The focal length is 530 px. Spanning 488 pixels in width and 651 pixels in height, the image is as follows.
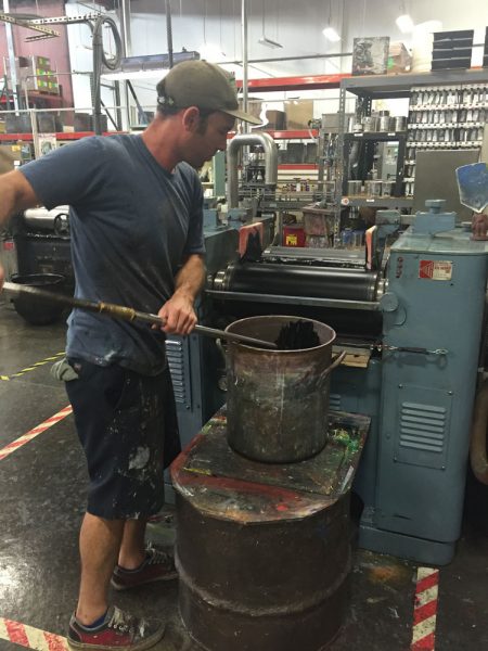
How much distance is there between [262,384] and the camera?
4.25 feet

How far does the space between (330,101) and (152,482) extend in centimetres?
997

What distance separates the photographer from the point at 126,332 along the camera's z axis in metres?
1.26

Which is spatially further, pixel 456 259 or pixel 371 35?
pixel 371 35

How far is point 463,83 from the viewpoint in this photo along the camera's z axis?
3.89 m

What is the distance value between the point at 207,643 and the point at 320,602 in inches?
12.7

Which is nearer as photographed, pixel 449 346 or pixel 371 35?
pixel 449 346

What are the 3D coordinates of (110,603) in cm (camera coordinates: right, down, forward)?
(-40, 83, 157)

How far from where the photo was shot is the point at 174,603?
157 centimetres

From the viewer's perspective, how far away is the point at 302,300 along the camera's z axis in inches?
65.8

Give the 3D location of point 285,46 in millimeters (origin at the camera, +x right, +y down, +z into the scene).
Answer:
(774, -5179, 9781)

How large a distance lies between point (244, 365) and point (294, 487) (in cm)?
32

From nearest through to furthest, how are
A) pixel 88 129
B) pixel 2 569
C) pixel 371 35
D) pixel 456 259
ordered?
pixel 456 259, pixel 2 569, pixel 88 129, pixel 371 35

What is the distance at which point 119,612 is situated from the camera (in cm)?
143

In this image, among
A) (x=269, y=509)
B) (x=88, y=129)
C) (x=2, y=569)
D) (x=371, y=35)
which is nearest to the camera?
(x=269, y=509)

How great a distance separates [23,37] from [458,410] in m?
10.4

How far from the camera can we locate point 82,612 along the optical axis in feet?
4.47

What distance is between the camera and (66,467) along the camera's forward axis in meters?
2.33

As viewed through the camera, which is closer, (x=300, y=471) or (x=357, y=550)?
(x=300, y=471)

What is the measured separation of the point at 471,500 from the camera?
6.74ft

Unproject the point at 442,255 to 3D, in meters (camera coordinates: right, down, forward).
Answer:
(0.55, -0.19, 1.45)

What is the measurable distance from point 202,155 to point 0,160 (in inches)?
20.5

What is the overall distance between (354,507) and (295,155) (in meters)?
5.87
